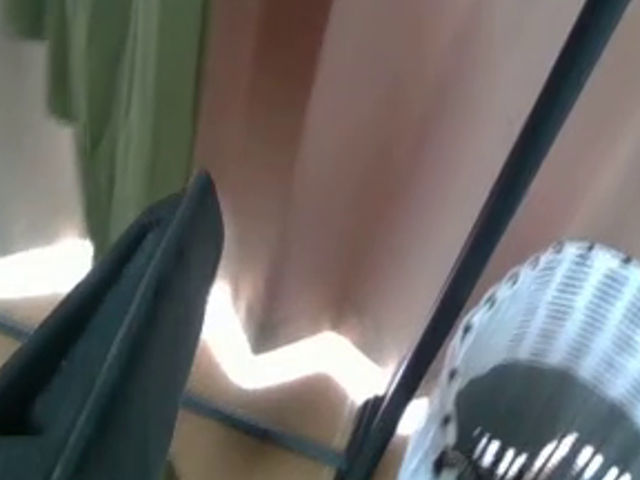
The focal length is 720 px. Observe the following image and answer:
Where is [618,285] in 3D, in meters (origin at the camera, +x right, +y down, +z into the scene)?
(0.284, 0.044, 0.652)

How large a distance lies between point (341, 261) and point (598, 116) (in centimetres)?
37.3

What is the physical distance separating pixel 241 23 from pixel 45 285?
0.430 metres

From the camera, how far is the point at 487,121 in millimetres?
701

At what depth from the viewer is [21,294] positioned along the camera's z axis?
920mm

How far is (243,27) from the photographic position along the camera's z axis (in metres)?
0.704

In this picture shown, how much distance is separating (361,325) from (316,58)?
1.375 feet

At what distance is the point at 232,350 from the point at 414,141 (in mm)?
377

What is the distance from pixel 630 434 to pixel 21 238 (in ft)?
2.453

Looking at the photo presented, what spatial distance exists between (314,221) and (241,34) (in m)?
0.248

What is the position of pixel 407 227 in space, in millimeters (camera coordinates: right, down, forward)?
(105, -14, 846)

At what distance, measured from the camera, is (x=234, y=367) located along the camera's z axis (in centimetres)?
93.9

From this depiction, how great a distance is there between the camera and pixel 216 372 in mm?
935

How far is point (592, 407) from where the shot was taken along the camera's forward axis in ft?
2.326

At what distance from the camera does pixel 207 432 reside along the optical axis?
881mm

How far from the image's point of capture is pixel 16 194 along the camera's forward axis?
945mm

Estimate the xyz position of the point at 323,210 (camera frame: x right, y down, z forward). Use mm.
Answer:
(7, -35, 858)

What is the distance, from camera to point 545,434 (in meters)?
0.748
